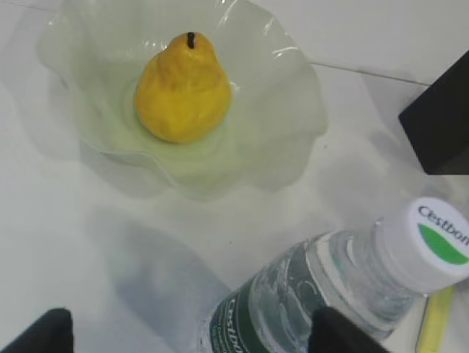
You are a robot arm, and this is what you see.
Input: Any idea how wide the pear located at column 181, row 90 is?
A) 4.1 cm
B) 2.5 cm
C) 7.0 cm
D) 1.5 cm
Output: C
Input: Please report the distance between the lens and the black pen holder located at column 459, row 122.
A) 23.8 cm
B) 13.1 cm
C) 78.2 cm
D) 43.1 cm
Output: D
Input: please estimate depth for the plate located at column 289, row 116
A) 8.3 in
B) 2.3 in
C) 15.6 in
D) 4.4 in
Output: C
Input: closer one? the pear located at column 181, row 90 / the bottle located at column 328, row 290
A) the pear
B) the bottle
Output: B
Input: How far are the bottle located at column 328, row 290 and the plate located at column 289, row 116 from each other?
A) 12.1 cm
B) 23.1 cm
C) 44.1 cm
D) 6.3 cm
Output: B
